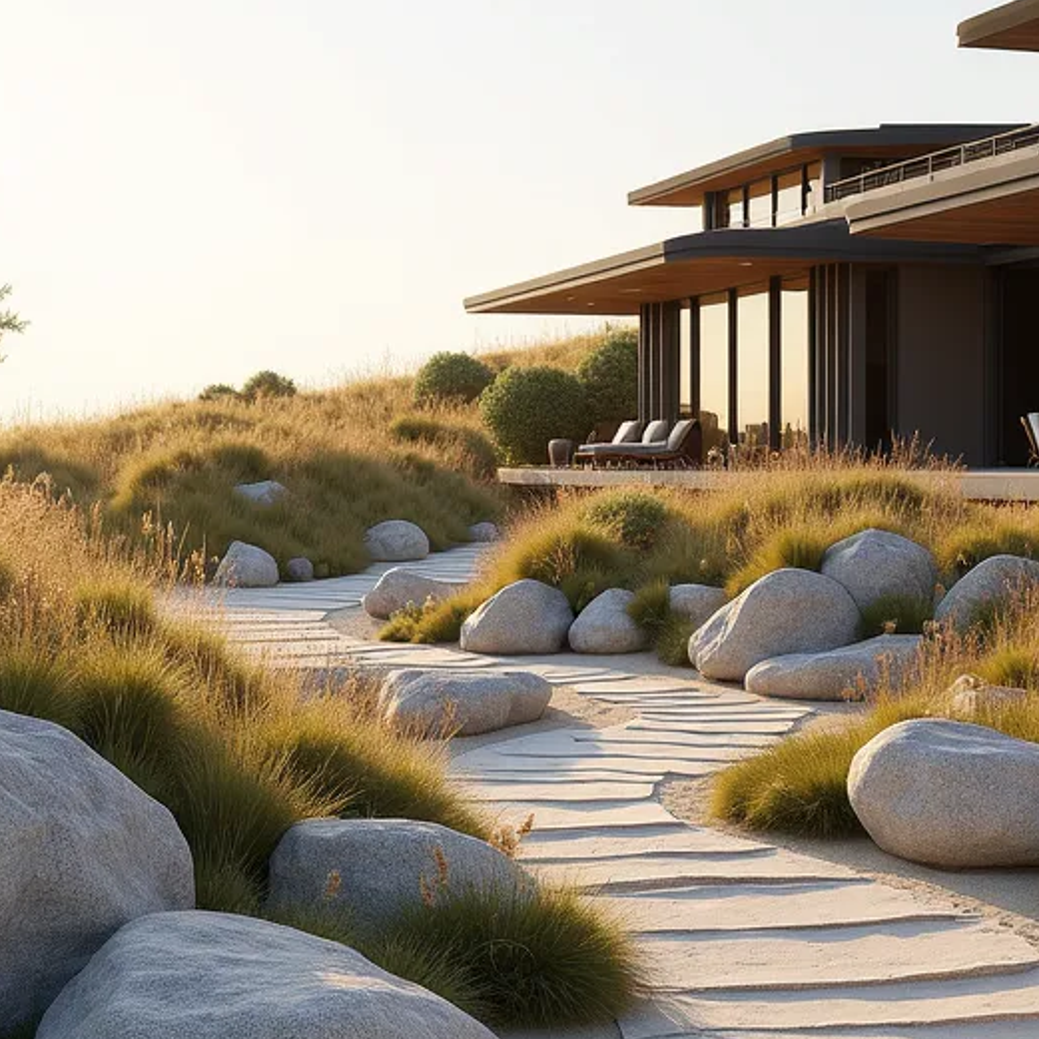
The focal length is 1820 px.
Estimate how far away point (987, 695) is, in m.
8.59
